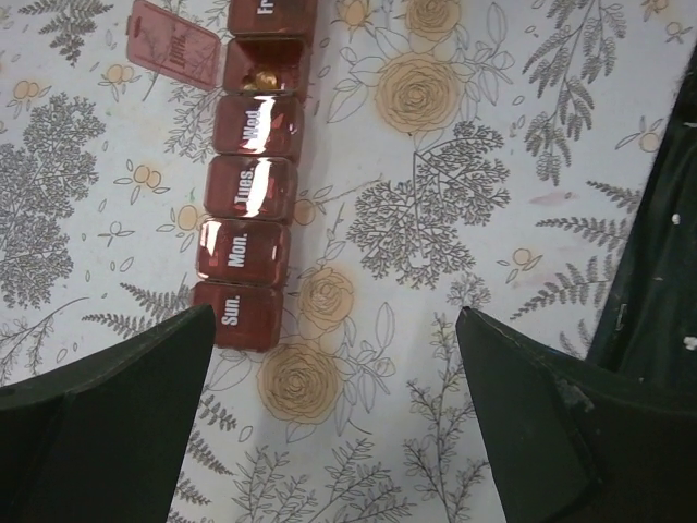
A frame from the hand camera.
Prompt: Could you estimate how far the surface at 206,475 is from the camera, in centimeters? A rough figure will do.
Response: 20 centimeters

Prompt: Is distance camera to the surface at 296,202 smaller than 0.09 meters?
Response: no

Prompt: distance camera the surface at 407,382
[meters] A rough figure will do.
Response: 0.19 meters

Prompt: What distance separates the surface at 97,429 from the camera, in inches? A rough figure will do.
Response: 3 inches

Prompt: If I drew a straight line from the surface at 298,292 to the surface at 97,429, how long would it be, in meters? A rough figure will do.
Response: 0.13 meters

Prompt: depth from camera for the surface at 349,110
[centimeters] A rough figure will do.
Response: 21 centimeters

